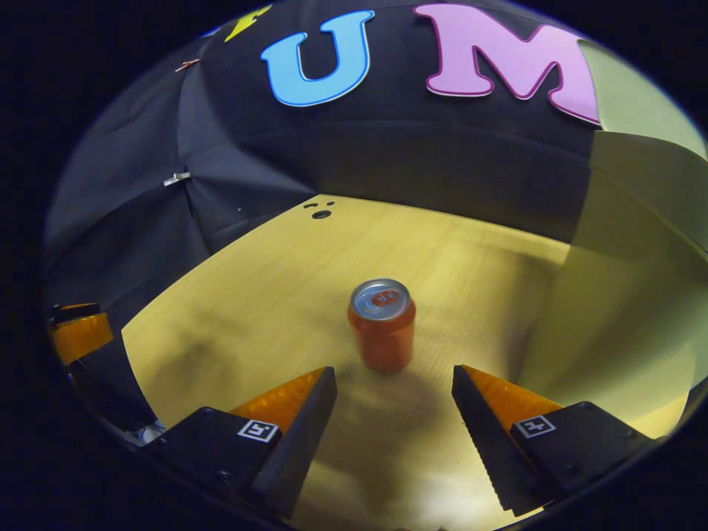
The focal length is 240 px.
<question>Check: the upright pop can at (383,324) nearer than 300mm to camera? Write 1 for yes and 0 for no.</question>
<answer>1</answer>
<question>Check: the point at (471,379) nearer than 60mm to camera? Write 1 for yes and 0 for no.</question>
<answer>0</answer>
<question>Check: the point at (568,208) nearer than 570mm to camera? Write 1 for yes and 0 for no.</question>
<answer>1</answer>
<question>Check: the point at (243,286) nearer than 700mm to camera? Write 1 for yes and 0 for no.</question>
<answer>1</answer>
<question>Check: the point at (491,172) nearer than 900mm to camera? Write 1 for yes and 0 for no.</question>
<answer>1</answer>
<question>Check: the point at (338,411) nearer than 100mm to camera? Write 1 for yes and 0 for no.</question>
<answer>0</answer>
